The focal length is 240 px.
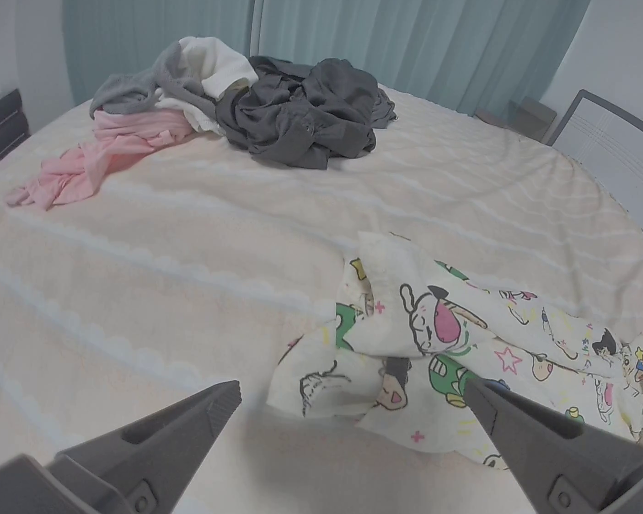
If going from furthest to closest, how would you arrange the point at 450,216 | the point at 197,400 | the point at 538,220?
the point at 538,220
the point at 450,216
the point at 197,400

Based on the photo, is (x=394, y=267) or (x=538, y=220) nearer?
(x=394, y=267)

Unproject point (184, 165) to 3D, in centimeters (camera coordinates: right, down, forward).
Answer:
(-17.9, -11.9, 27.8)

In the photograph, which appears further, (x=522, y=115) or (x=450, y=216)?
(x=522, y=115)

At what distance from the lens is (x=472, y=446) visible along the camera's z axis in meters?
0.111

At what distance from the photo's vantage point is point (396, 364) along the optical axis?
0.138 m

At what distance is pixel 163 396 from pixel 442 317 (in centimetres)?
17.6

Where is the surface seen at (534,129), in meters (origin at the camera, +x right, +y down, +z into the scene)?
(1.190, -0.761, 0.936)

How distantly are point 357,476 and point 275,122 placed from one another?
0.341 meters

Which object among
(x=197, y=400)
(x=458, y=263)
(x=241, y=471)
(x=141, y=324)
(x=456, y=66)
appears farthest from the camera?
(x=456, y=66)

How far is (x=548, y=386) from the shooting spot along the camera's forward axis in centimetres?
13.0

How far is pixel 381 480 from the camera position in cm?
10.3

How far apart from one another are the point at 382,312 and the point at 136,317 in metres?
0.175

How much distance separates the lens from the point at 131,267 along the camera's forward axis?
17.6 cm

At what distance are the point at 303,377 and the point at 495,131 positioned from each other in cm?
121.7

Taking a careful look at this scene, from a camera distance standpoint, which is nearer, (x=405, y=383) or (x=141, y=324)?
(x=405, y=383)

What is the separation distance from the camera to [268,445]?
11.4cm

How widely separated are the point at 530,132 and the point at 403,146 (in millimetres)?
1272

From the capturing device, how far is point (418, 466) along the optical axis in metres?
0.109

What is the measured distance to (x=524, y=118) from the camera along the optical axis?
38.84 inches

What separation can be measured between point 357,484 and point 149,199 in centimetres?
31.0

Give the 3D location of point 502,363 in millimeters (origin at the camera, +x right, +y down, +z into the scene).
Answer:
(137, 82, 139)

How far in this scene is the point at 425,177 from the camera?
1.149ft
